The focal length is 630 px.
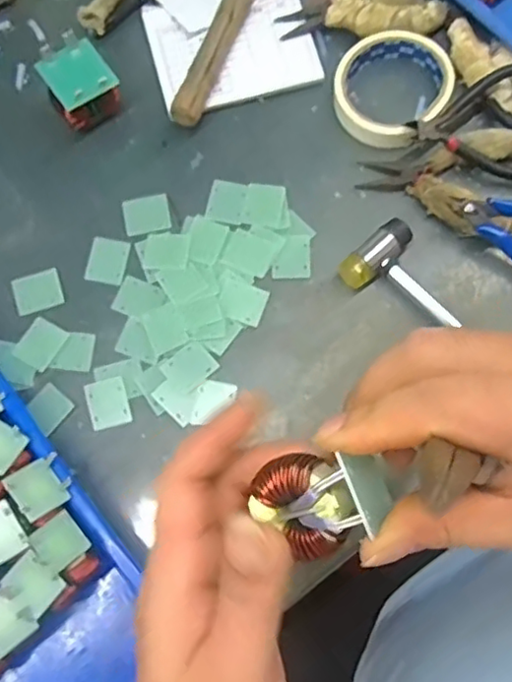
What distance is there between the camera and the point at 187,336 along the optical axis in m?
0.480

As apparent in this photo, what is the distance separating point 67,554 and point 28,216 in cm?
27.2

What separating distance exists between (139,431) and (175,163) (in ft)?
0.715

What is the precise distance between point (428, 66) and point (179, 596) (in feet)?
1.538

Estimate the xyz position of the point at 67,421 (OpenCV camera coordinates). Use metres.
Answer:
(-0.139, 0.061, 0.474)

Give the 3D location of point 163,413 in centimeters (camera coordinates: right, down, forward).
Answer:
(-6.8, 5.5, 47.1)

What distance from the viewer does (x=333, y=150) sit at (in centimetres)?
52.1

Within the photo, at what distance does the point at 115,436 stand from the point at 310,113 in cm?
30.3

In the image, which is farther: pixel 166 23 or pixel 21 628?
pixel 166 23

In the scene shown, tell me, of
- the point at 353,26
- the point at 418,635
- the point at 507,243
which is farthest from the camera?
the point at 353,26

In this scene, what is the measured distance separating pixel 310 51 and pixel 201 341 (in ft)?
0.859

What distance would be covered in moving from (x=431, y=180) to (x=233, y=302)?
0.180m

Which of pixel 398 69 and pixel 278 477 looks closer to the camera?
pixel 278 477

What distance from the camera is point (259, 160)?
0.522m

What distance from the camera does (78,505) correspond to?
43.0cm

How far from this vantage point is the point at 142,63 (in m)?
0.550

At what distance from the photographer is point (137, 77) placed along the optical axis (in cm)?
54.8

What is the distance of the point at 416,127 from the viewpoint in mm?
487

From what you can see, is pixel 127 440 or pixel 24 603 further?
pixel 127 440

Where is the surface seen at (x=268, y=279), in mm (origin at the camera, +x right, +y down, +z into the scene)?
(10, -47, 492)

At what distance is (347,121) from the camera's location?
1.679 feet

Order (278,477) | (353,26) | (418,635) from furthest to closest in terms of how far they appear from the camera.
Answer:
(353,26), (418,635), (278,477)

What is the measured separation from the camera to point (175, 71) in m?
0.542
